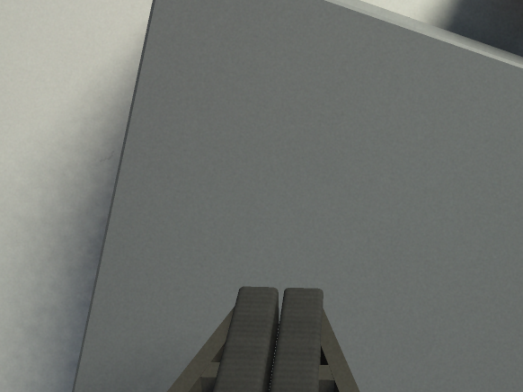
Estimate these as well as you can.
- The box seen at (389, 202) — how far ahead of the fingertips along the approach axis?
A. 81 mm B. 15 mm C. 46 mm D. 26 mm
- C. 46 mm
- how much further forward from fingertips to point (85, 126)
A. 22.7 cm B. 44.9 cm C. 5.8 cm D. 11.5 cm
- D. 11.5 cm
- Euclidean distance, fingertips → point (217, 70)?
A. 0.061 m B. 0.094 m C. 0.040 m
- A. 0.061 m
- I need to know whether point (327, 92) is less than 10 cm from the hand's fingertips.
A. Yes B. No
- A. Yes
